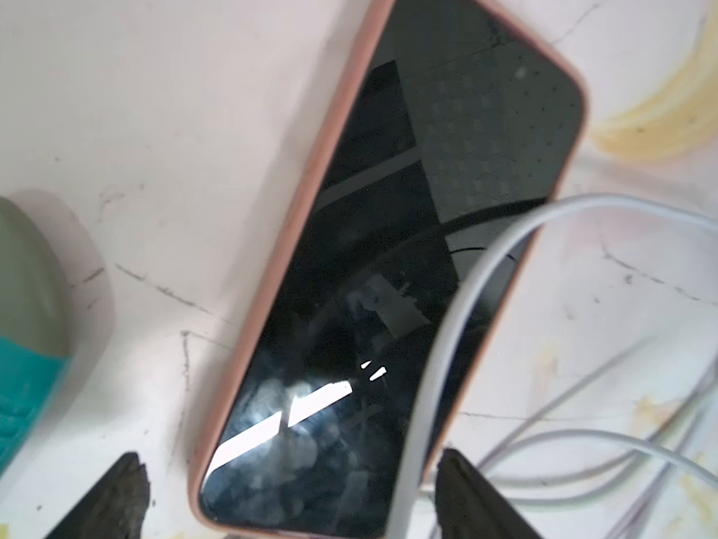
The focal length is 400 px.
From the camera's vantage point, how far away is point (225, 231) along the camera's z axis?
95 millimetres

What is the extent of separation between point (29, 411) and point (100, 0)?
0.080m

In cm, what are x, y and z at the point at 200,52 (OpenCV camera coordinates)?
(-3.5, -4.5, 8.1)

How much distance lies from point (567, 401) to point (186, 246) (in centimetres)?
16.6

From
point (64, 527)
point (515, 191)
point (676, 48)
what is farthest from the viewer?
point (676, 48)

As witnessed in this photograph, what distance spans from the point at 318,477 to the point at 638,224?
0.147m

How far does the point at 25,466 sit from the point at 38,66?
0.289 ft

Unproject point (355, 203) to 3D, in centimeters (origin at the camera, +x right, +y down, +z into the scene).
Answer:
(-0.1, -1.6, 10.0)

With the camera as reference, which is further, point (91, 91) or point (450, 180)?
point (450, 180)

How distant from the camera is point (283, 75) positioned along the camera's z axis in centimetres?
9.1

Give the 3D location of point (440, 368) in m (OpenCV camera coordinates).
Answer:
(0.022, 0.027, 0.125)

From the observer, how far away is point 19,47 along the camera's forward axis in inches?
2.57

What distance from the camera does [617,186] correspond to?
16.0 centimetres

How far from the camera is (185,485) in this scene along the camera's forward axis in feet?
0.366

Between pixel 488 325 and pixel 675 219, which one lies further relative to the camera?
pixel 675 219

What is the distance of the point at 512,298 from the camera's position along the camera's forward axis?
152 millimetres

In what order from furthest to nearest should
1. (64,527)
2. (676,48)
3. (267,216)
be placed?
(676,48), (267,216), (64,527)

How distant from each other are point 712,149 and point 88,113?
0.218 metres

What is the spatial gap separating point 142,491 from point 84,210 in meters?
0.063

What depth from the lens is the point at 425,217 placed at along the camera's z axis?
110 mm

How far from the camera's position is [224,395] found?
99 millimetres

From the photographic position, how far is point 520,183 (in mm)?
121

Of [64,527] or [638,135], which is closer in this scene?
[64,527]
